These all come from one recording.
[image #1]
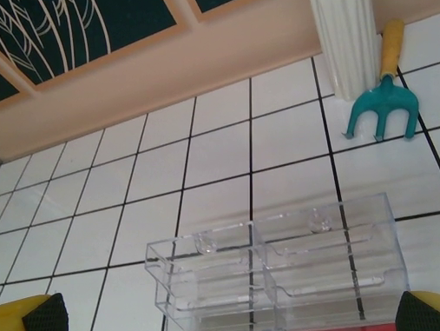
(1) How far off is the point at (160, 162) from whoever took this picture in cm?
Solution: Around 52.7 cm
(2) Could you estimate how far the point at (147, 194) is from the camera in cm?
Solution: Around 49.5 cm
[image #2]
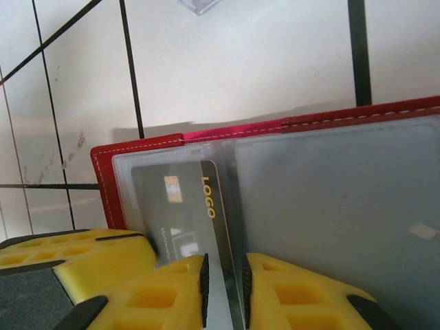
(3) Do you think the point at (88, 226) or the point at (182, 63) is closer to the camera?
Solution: The point at (182, 63)
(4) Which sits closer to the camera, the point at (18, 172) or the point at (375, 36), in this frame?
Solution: The point at (375, 36)
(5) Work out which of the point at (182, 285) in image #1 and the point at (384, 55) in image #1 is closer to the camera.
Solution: The point at (182, 285) in image #1
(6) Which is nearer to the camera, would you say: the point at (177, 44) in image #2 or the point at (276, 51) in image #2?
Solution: The point at (276, 51) in image #2
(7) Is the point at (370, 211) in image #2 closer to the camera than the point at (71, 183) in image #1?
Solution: Yes
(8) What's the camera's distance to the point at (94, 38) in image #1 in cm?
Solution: Around 56.4 cm
